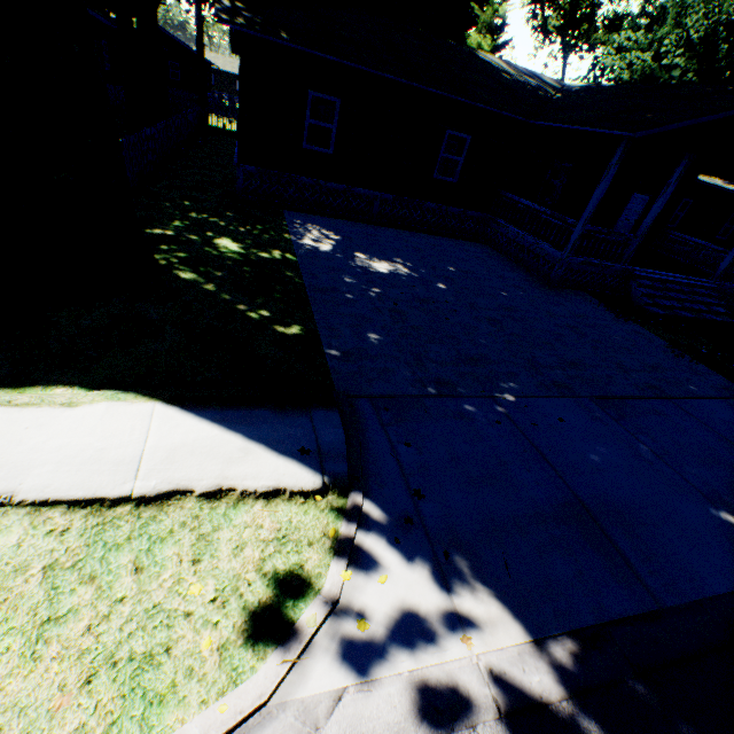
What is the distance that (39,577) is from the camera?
2.60m

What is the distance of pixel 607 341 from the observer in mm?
9336

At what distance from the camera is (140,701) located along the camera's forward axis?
2213 mm

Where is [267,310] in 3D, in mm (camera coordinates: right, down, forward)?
(-1818, -1041, 6727)

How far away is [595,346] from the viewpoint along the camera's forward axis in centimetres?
884

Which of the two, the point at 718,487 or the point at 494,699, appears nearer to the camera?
the point at 494,699

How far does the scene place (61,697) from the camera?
215 centimetres

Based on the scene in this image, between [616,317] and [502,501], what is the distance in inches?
385

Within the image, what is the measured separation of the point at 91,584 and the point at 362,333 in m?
5.09

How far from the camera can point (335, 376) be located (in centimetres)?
551

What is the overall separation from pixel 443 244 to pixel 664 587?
40.2ft

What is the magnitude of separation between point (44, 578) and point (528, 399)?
6230 mm

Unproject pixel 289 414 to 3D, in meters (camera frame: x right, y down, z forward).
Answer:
(-0.95, 0.58, 4.50)

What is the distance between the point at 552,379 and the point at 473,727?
226 inches

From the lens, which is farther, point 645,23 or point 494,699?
point 645,23

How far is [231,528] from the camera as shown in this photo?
10.5 ft

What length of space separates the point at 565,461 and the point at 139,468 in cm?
510

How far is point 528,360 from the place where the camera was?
24.3ft

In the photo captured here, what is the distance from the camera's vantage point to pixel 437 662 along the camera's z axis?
279cm

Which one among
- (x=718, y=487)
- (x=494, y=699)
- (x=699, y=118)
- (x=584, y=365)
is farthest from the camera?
(x=699, y=118)

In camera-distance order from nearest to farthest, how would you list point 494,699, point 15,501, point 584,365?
1. point 494,699
2. point 15,501
3. point 584,365

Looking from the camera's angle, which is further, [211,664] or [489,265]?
[489,265]

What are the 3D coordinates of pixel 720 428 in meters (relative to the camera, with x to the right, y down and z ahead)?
(6.56, 1.14, 6.80)
